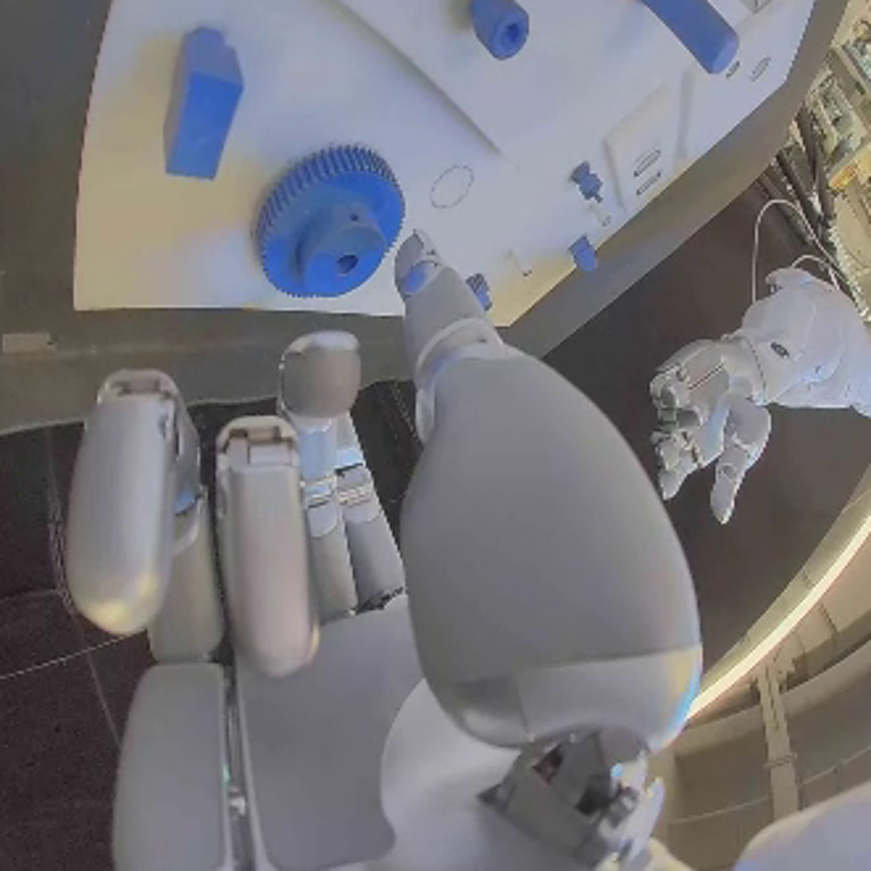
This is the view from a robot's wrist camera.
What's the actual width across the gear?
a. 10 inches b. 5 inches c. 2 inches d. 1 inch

c.

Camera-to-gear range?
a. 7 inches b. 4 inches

b.

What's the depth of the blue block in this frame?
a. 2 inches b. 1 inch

a.

